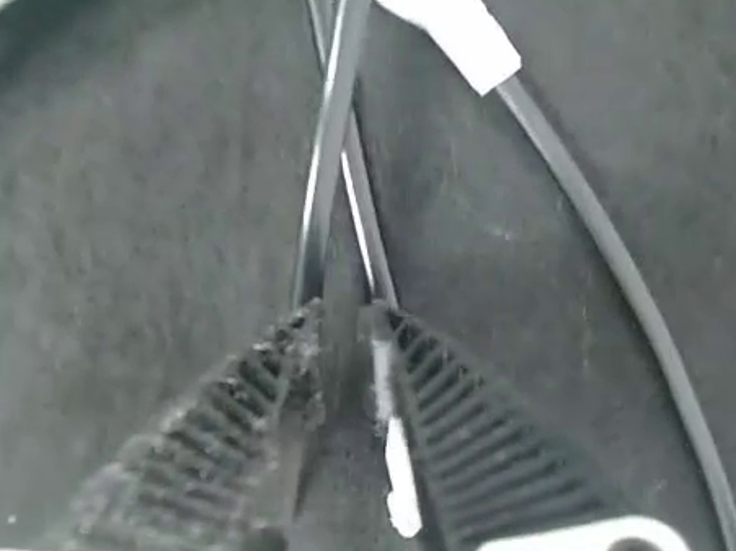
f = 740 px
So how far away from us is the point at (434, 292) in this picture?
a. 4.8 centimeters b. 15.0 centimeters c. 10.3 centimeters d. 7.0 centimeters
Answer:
b.
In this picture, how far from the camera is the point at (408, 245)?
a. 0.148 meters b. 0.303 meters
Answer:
a.
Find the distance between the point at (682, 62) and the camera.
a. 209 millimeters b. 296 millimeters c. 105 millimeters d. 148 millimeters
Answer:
d.
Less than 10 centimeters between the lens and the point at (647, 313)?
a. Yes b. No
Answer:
b.
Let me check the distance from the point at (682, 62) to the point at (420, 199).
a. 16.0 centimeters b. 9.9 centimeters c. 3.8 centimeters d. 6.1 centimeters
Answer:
d.
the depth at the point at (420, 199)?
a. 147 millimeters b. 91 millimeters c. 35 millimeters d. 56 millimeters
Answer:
a.
